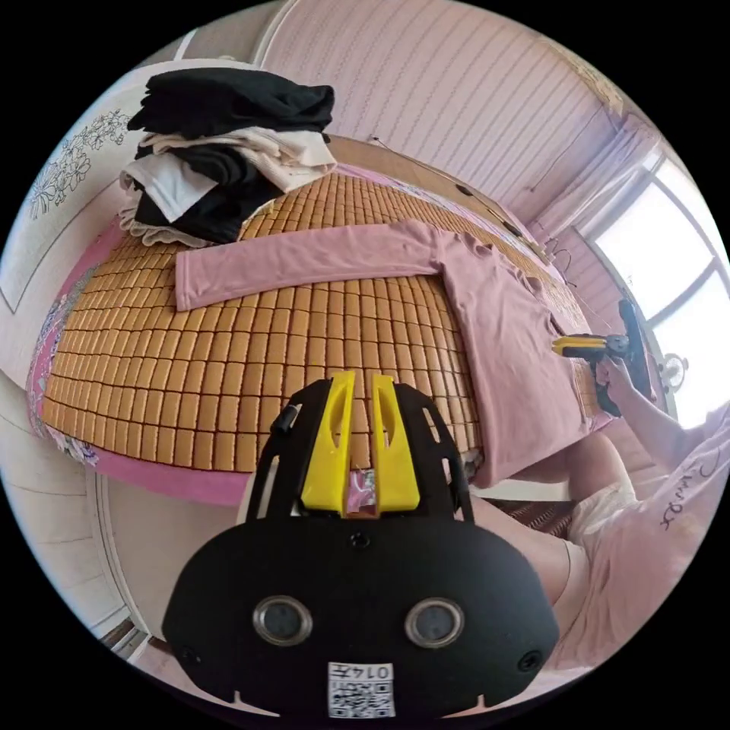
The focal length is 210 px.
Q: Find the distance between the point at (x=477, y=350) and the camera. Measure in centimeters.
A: ~34.9 centimeters
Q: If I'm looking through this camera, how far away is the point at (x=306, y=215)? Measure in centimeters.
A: ~36.9 centimeters
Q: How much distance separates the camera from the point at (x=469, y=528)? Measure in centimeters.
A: ~4.6 centimeters
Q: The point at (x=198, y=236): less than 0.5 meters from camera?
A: yes
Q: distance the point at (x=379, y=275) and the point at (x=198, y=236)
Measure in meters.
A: ~0.312 meters
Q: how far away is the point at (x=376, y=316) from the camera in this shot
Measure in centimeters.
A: ~31.0 centimeters
